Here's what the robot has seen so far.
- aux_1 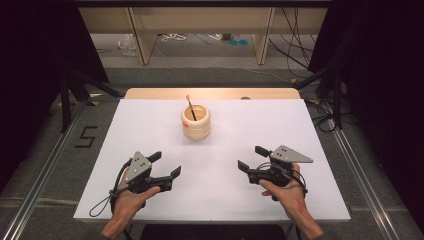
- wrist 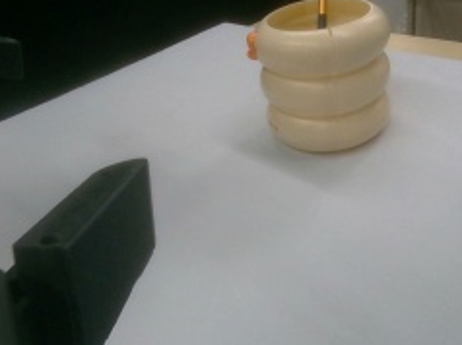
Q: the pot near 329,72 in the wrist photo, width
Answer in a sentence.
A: My estimate is 9.8 cm.
